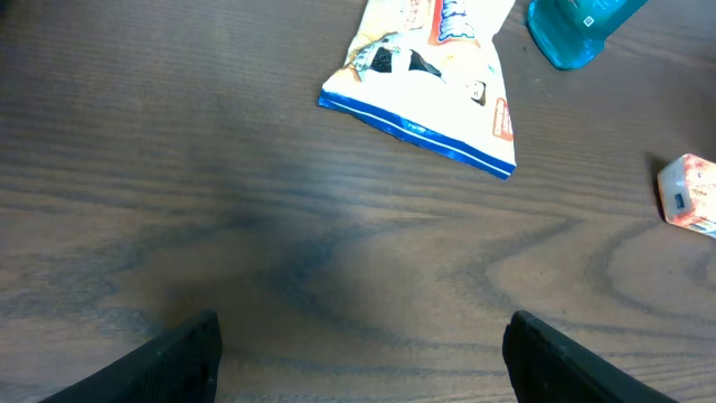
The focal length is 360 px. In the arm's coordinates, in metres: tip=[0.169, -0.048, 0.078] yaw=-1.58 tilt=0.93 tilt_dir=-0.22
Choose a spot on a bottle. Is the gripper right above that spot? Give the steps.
Bottle: at (571, 24)
Spot straight below the gripper: (303, 350)
Gap right in the image ~ 0.199 m
Gap up in the image ~ 0.258 m
Image right, in the arm's axes = (cos(yaw), sin(yaw)) = (cos(-1.58), sin(-1.58)) = (-0.009, -1.000)
Image up, in the arm's axes = (-sin(yaw), cos(yaw)) = (1.000, -0.009)
Move = gap right * image right + gap up * image up = 0.199 * (-0.009, -1.000) + 0.258 * (1.000, -0.009) = (0.256, -0.201) m
Goal = tip + move = (0.169, -0.048) + (0.256, -0.201) = (0.425, -0.249) m
Distance to move = sqrt(0.256**2 + (-0.201)**2) = 0.325 m
Lined up (within 0.02 m)? 0.325 >= 0.02, so no
